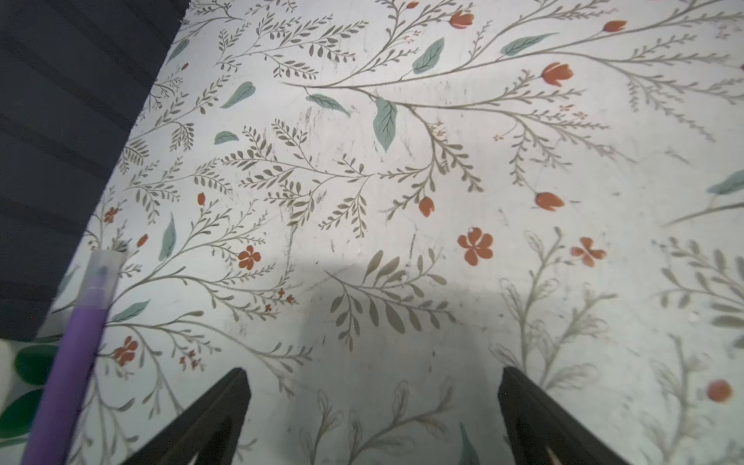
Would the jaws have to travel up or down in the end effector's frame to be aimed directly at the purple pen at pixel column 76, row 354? Shift down.
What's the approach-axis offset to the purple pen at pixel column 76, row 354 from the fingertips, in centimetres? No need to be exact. About 5 cm, forward only.
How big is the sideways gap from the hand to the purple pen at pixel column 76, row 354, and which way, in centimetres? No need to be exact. Around 18 cm to the left.
